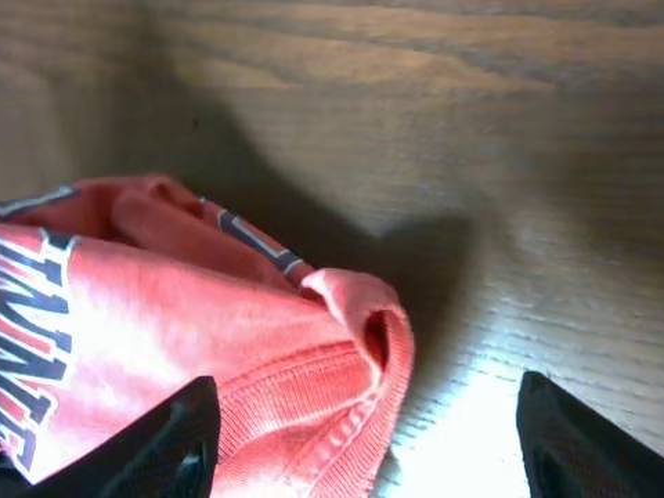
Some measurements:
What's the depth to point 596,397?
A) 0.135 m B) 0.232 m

A

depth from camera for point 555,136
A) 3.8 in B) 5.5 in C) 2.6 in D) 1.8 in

B

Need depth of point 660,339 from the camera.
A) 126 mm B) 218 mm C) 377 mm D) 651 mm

A

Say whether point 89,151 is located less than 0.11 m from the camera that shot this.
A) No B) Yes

A

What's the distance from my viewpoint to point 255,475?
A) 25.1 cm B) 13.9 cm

B

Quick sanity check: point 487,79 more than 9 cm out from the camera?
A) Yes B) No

A

